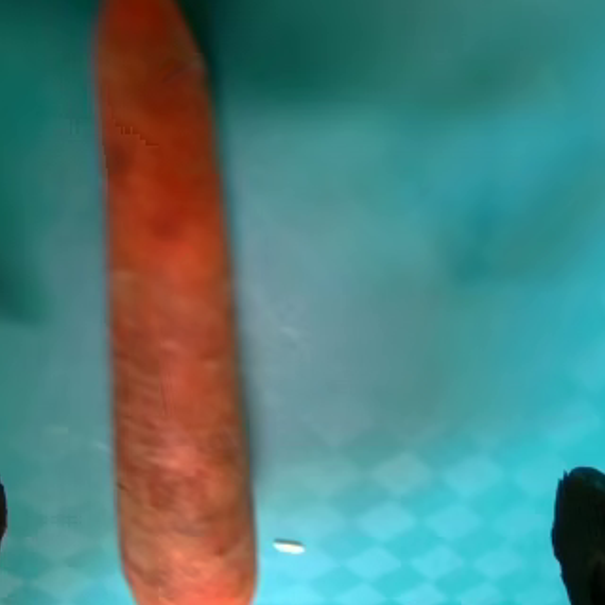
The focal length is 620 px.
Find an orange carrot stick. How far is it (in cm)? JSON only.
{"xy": [186, 515], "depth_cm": 11.0}
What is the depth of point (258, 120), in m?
0.10
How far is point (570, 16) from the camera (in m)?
0.09
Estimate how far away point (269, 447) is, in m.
0.14
